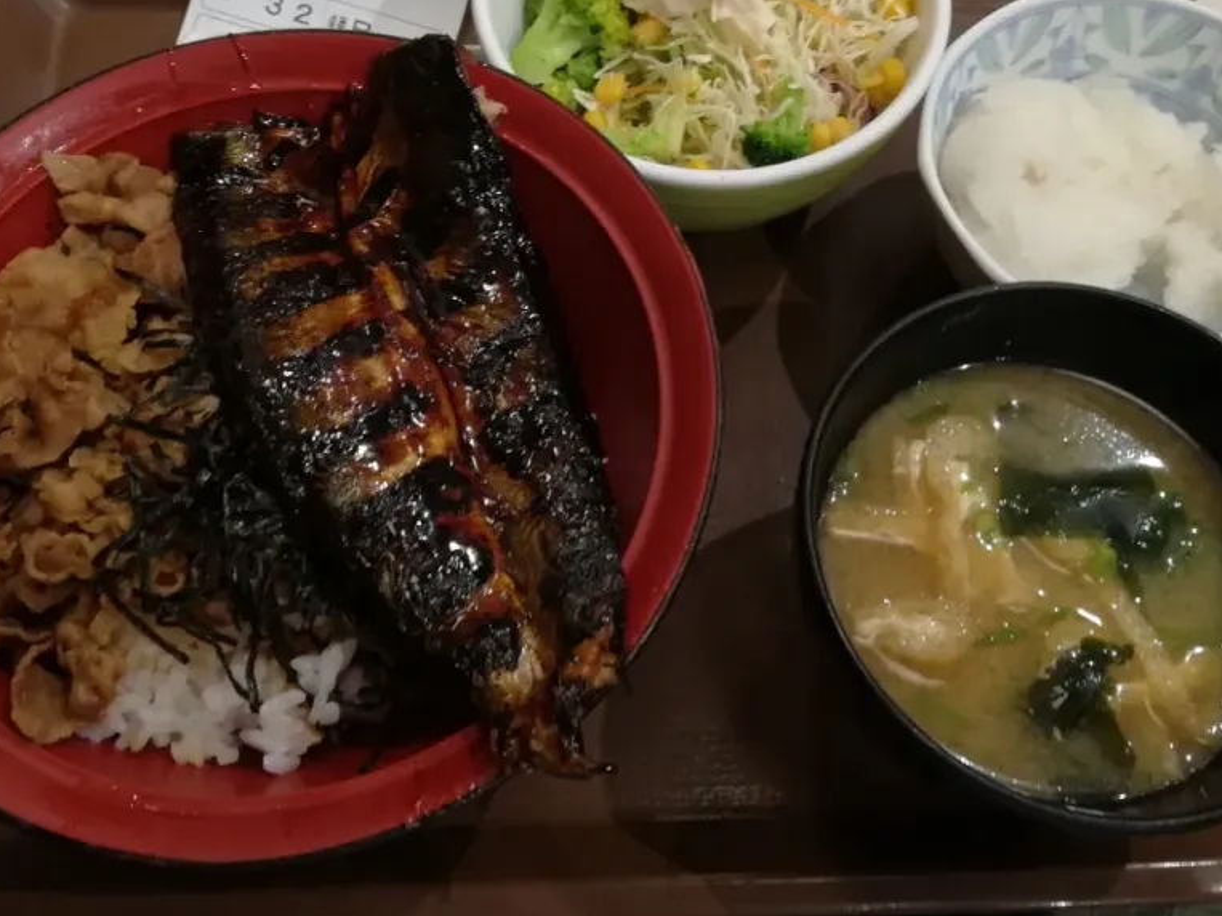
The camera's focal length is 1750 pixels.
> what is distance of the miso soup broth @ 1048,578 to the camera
34 cm
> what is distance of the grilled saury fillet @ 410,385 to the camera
34 cm
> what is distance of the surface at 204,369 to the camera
35 cm
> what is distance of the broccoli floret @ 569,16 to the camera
41 cm
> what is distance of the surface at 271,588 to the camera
34 cm
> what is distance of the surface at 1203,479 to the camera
36 cm
